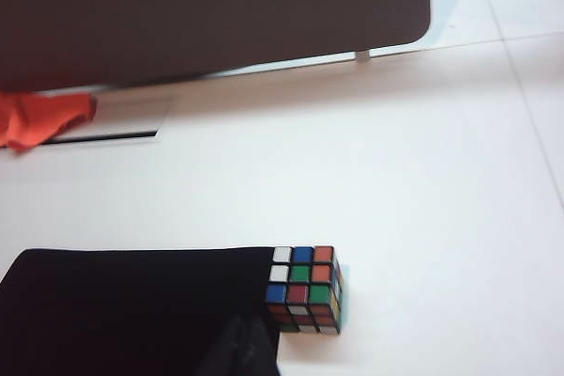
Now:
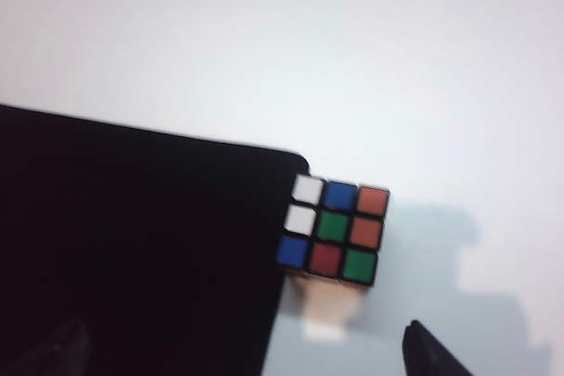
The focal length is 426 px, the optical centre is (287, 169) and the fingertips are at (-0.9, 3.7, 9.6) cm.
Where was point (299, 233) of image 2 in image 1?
[279, 281]
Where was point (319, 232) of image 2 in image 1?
[292, 278]
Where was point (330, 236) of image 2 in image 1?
[298, 279]
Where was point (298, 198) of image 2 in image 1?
[277, 260]
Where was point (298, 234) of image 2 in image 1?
[278, 282]
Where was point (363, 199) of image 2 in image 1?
[317, 254]
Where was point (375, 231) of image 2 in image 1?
[327, 272]
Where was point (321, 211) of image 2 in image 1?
[291, 266]
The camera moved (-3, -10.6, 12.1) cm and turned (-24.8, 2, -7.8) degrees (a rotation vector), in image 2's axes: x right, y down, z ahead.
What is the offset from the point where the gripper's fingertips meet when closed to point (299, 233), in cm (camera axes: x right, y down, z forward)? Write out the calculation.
Same point in image 1: (279, 281)
Lens distortion: small
Without the rotation = (279, 281) rotated by (24.8, -2, 7.8) degrees = (262, 91)
Parallax in y = 91 − 233 = -142 px
Pixels from centre = 91 − 169 = -78 px
Depth = (focal length × move down − pixels from centre × move ahead) / parallax = (426 × (-10.6) − (-78) × 12.1) / (-142) = (-4515.6 − (-943.8)) / (-142) = -3571.8 / (-142) = 25.2 cm
Right of the camera = (x − centre x) × depth / focal length = (299 − 287) × 25.2 / 426 = 0.7 cm
Down from the camera = (y − centre y) × depth / focal length = (233 − 169) × 25.2 / 426 = 3.8 cm
Offset = (right, down, depth) − fingertips = (0.7, 3.8, 25.2) − (-0.9, 3.7, 9.6) = (1.6, 0.1, 15.6) cm
Is that point where the fingertips would close? no
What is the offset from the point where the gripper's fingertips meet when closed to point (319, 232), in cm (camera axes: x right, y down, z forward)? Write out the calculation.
Same point in image 1: (292, 278)
Lens distortion: small
Without the rotation = (292, 278) rotated by (24.8, -2, 7.8) degrees = (275, 90)
Parallax in y = 90 − 232 = -142 px
Pixels from centre = 90 − 169 = -79 px
Depth = (focal length × move down − pixels from centre × move ahead) / parallax = (426 × (-10.6) − (-79) × 12.1) / (-142) = (-4515.6 − (-955.9)) / (-142) = -3559.7 / (-142) = 25.1 cm
Right of the camera = (x − centre x) × depth / focal length = (319 − 287) × 25.1 / 426 = 1.9 cm
Down from the camera = (y − centre y) × depth / focal length = (232 − 169) × 25.1 / 426 = 3.7 cm
Offset = (right, down, depth) − fingertips = (1.9, 3.7, 25.1) − (-0.9, 3.7, 9.6) = (2.8, 0.0, 15.5) cm
Is that point where the fingertips would close? no
